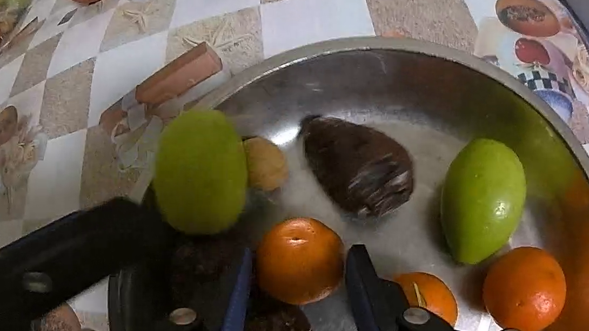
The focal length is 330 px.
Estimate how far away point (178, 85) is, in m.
0.19
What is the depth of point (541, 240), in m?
0.13
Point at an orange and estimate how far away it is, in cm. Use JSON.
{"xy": [298, 257], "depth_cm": 12.3}
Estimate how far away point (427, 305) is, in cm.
10.6
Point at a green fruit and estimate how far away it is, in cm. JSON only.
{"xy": [199, 180], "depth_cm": 12.1}
